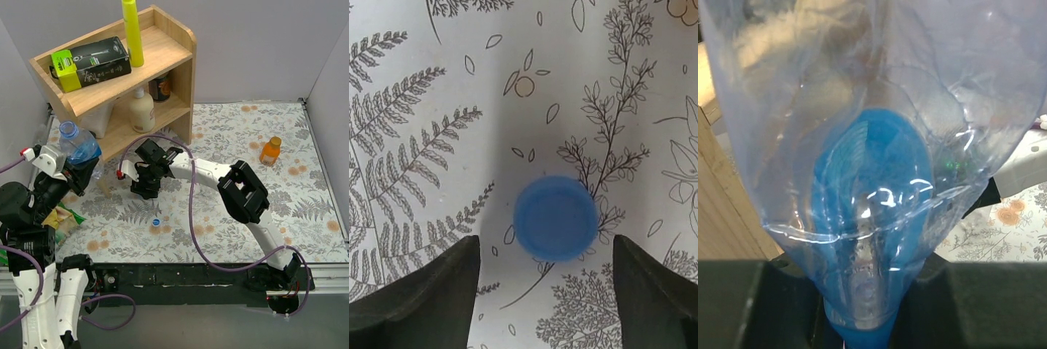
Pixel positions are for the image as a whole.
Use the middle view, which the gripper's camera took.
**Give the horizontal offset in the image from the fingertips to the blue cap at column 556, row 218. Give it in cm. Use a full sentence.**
The off-center distance of the blue cap at column 556, row 218 from the gripper centerline is 0.4 cm to the right.

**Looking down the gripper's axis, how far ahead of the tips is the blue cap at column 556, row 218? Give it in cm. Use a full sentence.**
The gripper's remaining advance to be level with the blue cap at column 556, row 218 is 0.8 cm.

